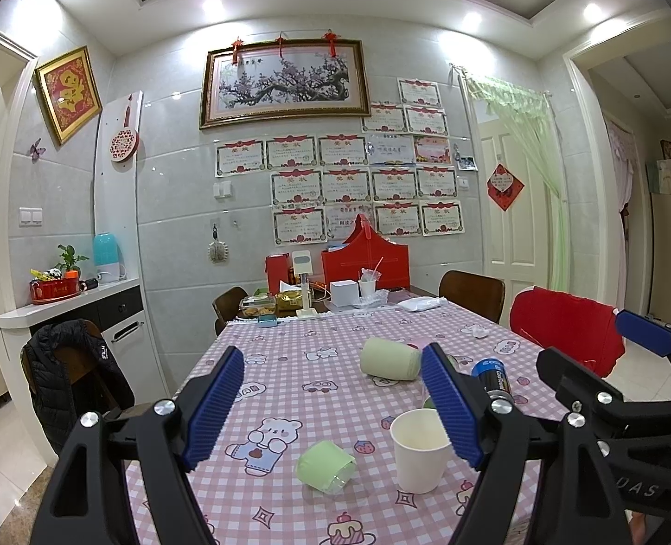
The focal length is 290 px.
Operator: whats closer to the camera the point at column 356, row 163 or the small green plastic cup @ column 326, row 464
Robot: The small green plastic cup @ column 326, row 464
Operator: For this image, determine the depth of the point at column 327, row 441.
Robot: 290 mm
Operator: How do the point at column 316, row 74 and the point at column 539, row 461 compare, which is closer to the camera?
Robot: The point at column 539, row 461
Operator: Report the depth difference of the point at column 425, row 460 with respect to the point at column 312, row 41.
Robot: -1105 mm
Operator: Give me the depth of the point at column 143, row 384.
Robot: 1226 mm
